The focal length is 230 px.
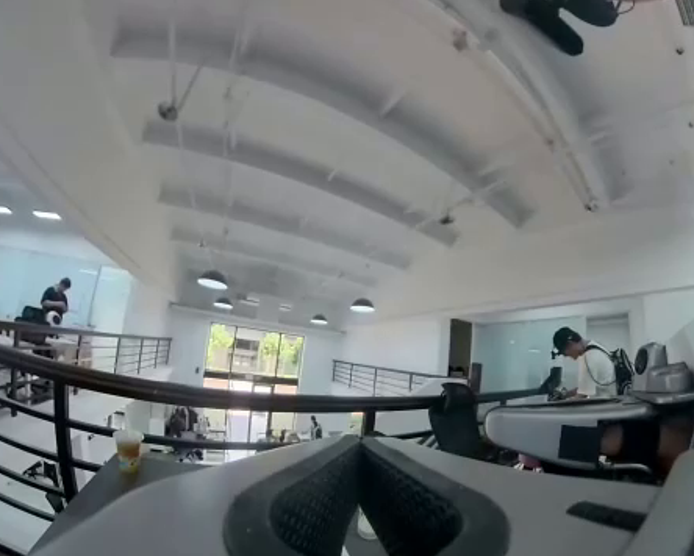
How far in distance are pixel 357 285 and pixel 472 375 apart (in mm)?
4180

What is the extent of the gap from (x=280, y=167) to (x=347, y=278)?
376.9cm

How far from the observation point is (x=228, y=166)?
11.302ft

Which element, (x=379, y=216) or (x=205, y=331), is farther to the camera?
(x=205, y=331)

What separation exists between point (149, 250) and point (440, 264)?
243.94 inches

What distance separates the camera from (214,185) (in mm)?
3862

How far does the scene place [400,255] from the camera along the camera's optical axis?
18.906 ft

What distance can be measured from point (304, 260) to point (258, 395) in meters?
5.464

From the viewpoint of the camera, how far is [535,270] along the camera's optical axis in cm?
323.8

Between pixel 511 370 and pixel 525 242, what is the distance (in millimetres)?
3058

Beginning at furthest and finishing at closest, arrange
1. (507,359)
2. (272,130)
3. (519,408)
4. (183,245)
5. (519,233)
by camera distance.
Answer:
(183,245) > (507,359) > (519,233) > (272,130) > (519,408)

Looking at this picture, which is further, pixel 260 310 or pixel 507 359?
pixel 260 310

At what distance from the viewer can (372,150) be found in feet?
10.122

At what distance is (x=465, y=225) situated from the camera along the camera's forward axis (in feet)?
14.040

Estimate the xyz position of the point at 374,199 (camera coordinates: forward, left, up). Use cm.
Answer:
(402.9, -45.6, 135.7)

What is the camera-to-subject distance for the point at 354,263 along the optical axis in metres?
6.088

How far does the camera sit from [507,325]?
5065mm

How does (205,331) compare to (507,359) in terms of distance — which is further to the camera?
(205,331)

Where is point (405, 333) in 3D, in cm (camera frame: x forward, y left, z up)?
(556.1, -144.3, -134.1)

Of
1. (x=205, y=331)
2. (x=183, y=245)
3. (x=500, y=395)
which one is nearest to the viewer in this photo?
(x=500, y=395)

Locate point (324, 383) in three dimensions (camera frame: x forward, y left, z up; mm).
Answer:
(6704, 718, -3200)

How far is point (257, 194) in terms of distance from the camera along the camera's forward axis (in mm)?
4127

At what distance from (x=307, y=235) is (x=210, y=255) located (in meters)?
2.657
